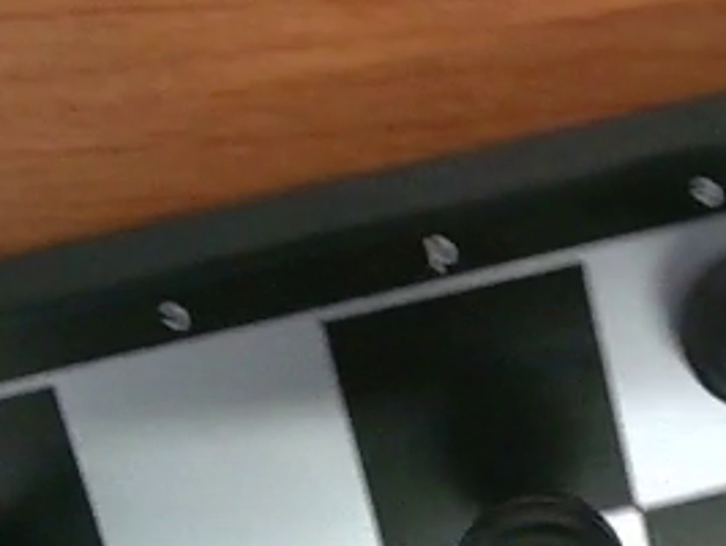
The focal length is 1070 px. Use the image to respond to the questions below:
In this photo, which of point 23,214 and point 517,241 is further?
point 23,214

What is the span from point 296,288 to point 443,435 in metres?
0.025

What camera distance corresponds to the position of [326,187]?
0.125m

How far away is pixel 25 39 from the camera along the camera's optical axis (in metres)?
0.142

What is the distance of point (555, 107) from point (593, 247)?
24mm

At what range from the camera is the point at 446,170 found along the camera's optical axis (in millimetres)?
123

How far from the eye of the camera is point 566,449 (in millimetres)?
126

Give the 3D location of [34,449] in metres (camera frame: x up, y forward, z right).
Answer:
(-0.021, 0.132, -0.038)

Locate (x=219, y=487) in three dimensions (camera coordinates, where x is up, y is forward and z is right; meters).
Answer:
(-0.025, 0.130, -0.017)

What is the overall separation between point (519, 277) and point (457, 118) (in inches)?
1.02

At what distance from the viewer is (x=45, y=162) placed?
14.4cm

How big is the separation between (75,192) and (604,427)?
0.241 ft

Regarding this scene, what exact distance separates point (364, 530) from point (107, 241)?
0.045 meters

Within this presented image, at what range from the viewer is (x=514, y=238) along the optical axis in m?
0.123

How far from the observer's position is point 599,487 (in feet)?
0.415

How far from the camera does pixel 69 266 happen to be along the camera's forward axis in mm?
128

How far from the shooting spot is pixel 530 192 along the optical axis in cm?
12.2

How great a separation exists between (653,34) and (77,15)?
7.3cm

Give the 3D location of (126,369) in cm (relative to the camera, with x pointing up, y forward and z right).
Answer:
(-1.1, 12.9, -2.7)
